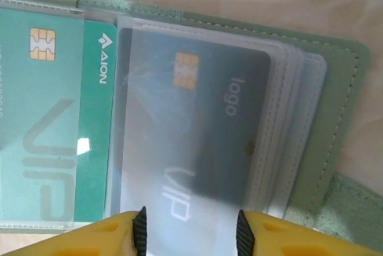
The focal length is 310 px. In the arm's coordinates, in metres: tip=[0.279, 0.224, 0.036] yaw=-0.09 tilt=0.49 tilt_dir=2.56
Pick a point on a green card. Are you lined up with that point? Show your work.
Green card: at (18, 122)
Spot straight below the gripper: (211, 201)
Offset right in the image ~ -0.073 m
Offset up in the image ~ 0.025 m
Image right, in the arm's axes = (cos(yaw), sin(yaw)) = (cos(-0.09), sin(-0.09)) = (0.996, -0.090)
Image up, in the arm's axes = (-sin(yaw), cos(yaw)) = (0.090, 0.996)
Move = offset right * image right + offset up * image up = -0.073 * (0.996, -0.090) + 0.025 * (0.090, 0.996) = (-0.070, 0.031) m
Target = tip + move = (0.279, 0.224) + (-0.070, 0.031) = (0.209, 0.255) m
Length of the move = sqrt((-0.070)**2 + 0.031**2) = 0.077 m
Lined up (within 0.02 m)? 0.077 >= 0.02, so no
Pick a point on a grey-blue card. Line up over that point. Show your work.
Grey-blue card: at (213, 122)
Spot straight below the gripper: (211, 201)
Offset right in the image ~ 0.001 m
Offset up in the image ~ 0.029 m
Image right, in the arm's axes = (cos(yaw), sin(yaw)) = (cos(-0.09), sin(-0.09)) = (0.996, -0.090)
Image up, in the arm's axes = (-sin(yaw), cos(yaw)) = (0.090, 0.996)
Move = offset right * image right + offset up * image up = 0.001 * (0.996, -0.090) + 0.029 * (0.090, 0.996) = (0.004, 0.029) m
Target = tip + move = (0.279, 0.224) + (0.004, 0.029) = (0.283, 0.253) m
Length of the move = sqrt(0.004**2 + 0.029**2) = 0.029 m
Already lined up (within 0.02 m)? 0.029 >= 0.02, so no
